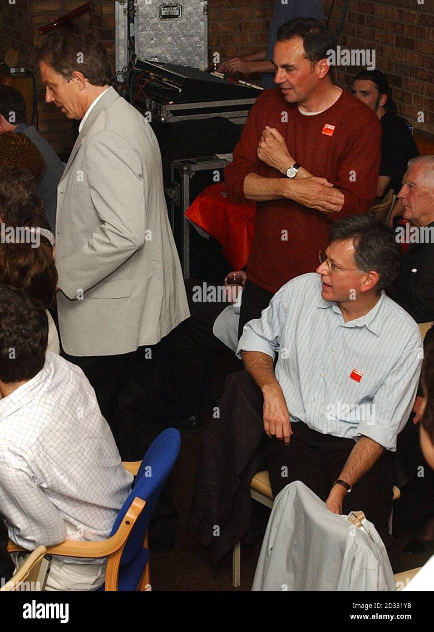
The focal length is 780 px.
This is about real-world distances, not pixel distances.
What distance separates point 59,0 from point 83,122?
4.04 metres

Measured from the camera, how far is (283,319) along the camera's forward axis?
89.6 inches

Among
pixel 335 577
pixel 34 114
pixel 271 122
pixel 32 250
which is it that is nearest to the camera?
pixel 335 577

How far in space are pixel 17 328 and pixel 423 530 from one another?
1527 mm

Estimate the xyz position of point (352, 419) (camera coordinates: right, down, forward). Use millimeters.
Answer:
(370, 282, 2119)

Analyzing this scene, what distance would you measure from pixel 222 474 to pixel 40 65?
4.08ft

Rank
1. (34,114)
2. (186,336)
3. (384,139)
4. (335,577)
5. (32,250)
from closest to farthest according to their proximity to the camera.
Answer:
1. (335,577)
2. (32,250)
3. (186,336)
4. (384,139)
5. (34,114)

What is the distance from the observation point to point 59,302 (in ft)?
7.62

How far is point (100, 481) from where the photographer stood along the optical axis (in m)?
1.72

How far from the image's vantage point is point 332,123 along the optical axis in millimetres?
2348

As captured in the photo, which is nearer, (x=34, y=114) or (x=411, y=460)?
(x=411, y=460)

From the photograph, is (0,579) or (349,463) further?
(349,463)

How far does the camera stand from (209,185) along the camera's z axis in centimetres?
387

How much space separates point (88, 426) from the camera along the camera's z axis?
1695 millimetres

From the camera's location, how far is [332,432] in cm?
214

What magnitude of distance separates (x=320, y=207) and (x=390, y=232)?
29cm

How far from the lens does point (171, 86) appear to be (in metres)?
4.30

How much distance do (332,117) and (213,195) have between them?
128 centimetres

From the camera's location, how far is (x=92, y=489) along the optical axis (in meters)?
1.70

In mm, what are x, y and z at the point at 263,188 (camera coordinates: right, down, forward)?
(143, -390, 2391)

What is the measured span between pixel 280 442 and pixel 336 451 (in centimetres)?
15

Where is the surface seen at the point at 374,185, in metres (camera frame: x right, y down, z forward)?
(0.48, -0.40, 2.38)

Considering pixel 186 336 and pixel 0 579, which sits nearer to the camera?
pixel 0 579
